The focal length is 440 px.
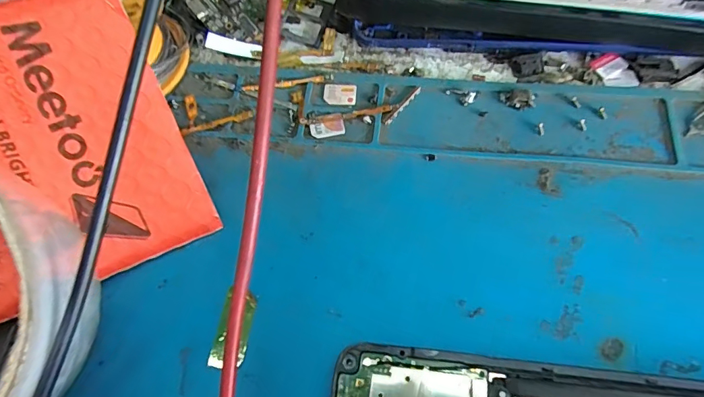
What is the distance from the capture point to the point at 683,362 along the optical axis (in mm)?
125

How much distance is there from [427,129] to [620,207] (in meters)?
0.068

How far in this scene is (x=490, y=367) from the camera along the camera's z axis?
0.122 m

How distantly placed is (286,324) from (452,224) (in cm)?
6.2

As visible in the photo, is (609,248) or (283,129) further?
(283,129)

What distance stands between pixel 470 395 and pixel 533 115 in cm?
9.9

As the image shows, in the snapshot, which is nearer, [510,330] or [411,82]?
[510,330]

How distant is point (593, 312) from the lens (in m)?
0.132

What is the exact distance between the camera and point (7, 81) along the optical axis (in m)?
0.132

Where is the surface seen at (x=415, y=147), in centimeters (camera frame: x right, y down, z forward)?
(2.3, -1.8, 15.9)

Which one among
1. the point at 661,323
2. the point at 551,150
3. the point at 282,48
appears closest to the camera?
the point at 661,323

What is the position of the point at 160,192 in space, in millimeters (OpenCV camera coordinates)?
(-61, -2, 142)

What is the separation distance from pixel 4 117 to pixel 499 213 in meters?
0.156

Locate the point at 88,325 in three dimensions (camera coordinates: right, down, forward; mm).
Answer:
(-75, 36, 127)

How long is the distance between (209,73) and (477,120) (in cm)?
10.6

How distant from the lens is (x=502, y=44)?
0.569ft

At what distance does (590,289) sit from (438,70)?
9.6 cm

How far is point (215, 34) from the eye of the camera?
17.8 cm

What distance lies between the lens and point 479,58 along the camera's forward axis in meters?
0.176

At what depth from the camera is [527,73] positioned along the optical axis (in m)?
0.169

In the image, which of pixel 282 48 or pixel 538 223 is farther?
pixel 282 48

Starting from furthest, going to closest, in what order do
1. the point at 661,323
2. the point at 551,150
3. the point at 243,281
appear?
the point at 551,150
the point at 661,323
the point at 243,281

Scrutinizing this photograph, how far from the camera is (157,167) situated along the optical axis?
14.2cm
